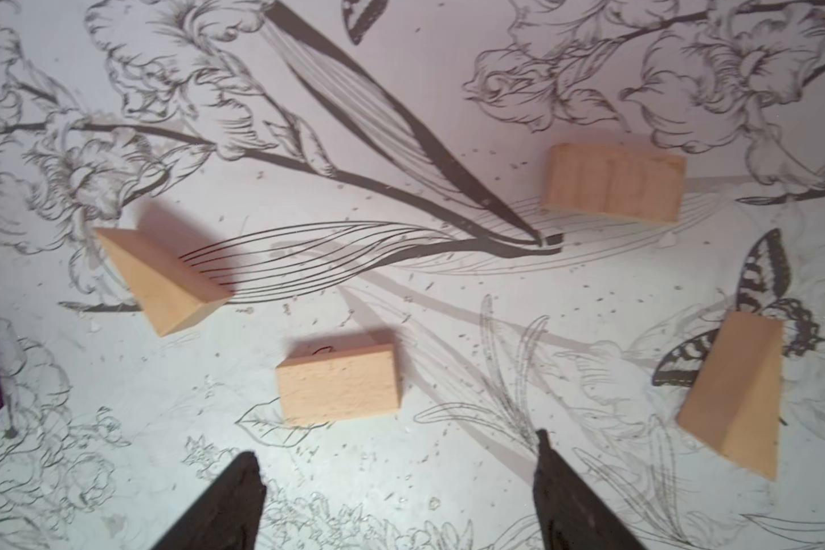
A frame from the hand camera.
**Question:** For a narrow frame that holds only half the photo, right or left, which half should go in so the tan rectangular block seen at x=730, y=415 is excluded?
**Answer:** left

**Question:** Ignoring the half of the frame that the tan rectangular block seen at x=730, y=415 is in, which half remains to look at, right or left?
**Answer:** left

